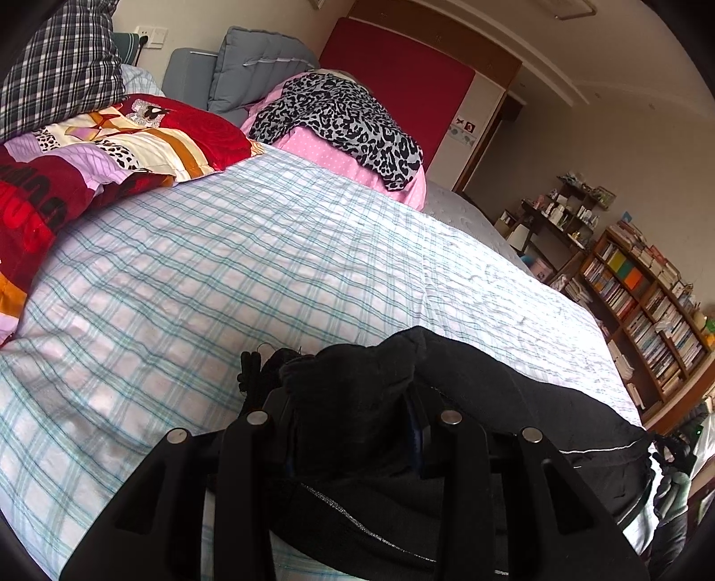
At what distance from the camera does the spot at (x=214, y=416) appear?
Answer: It's about 6.5 inches away.
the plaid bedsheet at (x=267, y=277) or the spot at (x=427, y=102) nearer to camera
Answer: The plaid bedsheet at (x=267, y=277), by the look of it.
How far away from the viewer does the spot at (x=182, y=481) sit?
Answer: It's about 1.8 inches away.
